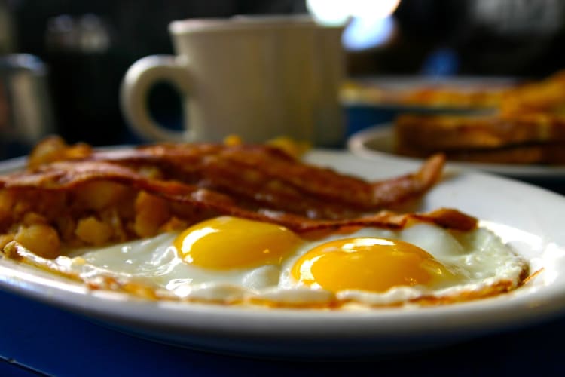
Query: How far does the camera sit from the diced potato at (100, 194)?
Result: It's roughly 284 millimeters from the lens.
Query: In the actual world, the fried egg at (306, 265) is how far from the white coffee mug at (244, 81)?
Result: My estimate is 198 millimeters.
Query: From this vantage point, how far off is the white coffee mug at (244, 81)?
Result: The camera is 424 millimeters from the white coffee mug at (244, 81).
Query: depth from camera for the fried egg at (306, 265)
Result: I'd say 243 millimeters.
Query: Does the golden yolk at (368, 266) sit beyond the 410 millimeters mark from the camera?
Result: no
